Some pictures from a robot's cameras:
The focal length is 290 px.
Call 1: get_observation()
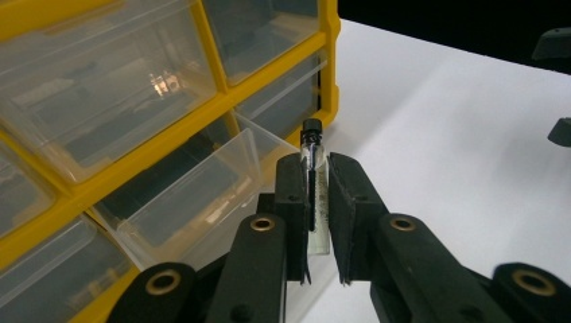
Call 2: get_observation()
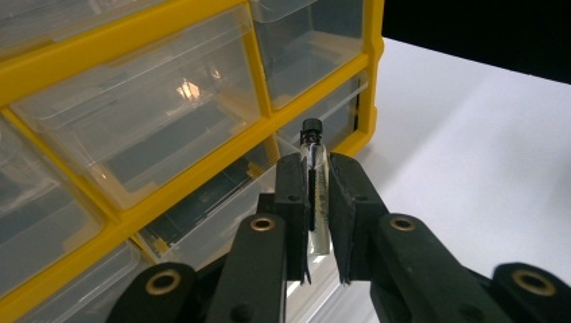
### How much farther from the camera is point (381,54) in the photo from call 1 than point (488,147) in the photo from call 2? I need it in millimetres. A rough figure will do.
133 mm.

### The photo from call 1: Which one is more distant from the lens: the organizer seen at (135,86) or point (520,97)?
Point (520,97).

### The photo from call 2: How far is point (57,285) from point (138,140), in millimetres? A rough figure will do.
Roughly 90 mm.

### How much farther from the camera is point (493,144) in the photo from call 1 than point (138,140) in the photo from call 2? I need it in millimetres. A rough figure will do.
156 mm.

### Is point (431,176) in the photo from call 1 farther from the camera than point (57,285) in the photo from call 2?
Yes.

